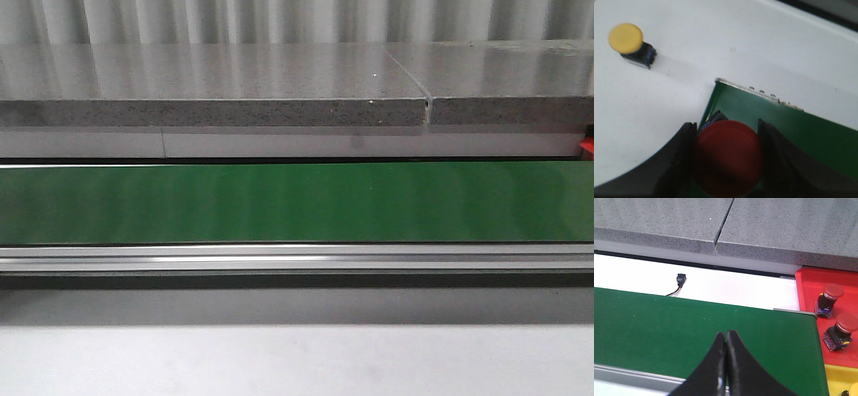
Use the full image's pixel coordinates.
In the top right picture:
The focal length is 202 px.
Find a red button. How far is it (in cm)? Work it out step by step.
Pixel: (728, 158)
Opposite edges: (695, 142), (760, 178)
Span in the image = sqrt((760 - 695)^2 + (178 - 142)^2) = 74 px
True span ≈ 3.8 cm
Distance from the camera = focal length * true span / span in the image = 202 * 3.8 / 74 = 10.4 cm
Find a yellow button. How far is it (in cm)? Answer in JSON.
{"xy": [630, 43], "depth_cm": 23.4}
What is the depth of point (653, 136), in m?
0.286
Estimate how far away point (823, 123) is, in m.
0.246
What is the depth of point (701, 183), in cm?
10.4
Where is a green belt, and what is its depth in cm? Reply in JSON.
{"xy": [787, 132], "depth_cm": 24.0}
